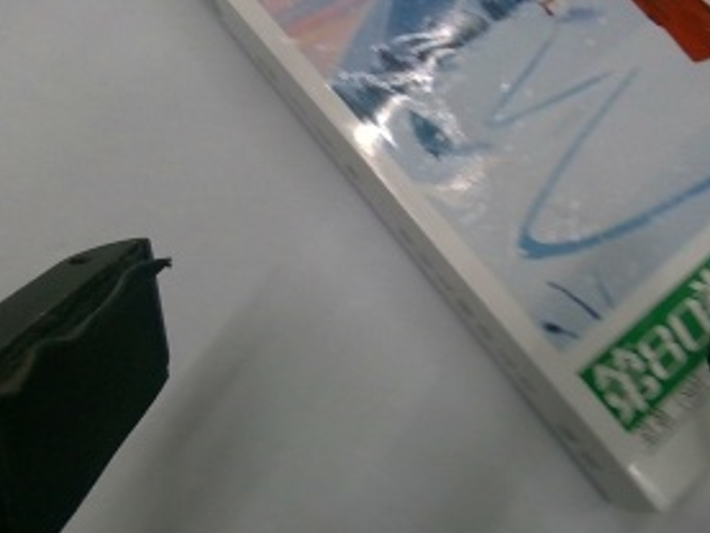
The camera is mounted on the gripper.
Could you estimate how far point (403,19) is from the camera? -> approximately 128 millimetres
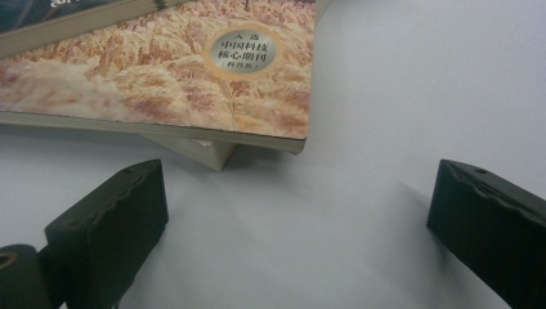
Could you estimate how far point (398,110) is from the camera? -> approximately 120 millimetres
